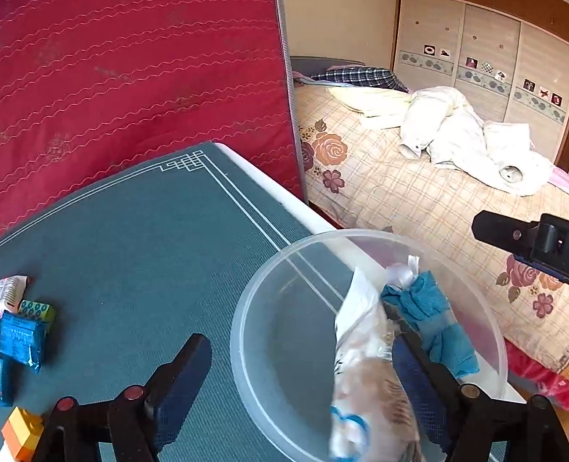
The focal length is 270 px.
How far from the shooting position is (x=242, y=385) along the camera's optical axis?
14.9 centimetres

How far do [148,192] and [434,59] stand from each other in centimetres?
354.0

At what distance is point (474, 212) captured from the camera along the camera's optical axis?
0.713 meters

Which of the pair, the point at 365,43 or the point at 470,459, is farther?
the point at 365,43

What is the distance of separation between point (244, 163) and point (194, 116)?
0.263m

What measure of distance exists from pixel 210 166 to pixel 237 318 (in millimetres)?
315

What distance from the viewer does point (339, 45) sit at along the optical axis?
2.061 meters

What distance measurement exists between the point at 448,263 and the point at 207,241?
0.851 feet

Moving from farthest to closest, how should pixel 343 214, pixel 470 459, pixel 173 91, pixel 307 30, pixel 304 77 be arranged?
pixel 307 30 → pixel 304 77 → pixel 343 214 → pixel 173 91 → pixel 470 459

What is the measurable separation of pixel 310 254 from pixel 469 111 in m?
1.197

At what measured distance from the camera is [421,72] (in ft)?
8.697

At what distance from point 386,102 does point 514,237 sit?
0.974 metres

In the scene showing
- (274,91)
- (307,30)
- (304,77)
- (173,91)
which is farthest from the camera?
(307,30)

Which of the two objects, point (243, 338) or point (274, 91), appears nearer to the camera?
point (243, 338)

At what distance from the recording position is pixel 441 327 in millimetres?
174

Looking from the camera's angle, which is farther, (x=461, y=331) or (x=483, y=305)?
(x=483, y=305)

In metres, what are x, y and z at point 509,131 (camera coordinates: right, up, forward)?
(0.838, 0.418, 0.720)

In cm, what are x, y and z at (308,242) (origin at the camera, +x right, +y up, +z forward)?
(2.3, -1.1, 25.3)

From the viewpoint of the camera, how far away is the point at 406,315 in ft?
0.647

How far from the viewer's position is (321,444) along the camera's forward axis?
131 mm

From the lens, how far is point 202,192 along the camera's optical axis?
37.5 cm

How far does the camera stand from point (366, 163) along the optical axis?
0.889 m

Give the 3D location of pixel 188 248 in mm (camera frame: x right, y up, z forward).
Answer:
(-107, -18, 289)
